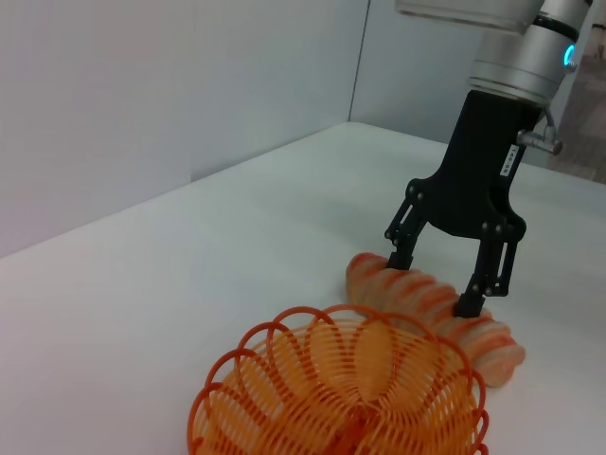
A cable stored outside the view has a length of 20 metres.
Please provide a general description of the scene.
A robotic arm with a black two-fingered gripper is positioned over an elongated, bread-like item on a white surface. An orange basket stands in the foreground, and a pale upright surface is visible behind.

Estimate the distance from the camera to the loaf at 425,306.
37.6 centimetres

Has the spot at 194,231 got more than 100 centimetres of space between it and the camera?
Nope

Depth check: is the spot at 592,161 in front of the spot at 170,86 from the camera's point of view?
Nope

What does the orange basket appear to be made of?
The orange basket appears to be made of plastic.

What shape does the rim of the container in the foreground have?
The rim is rounded and has a scalloped edge formed by a series of loops.

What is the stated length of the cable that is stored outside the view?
The stated length of the cable is 20 metres.

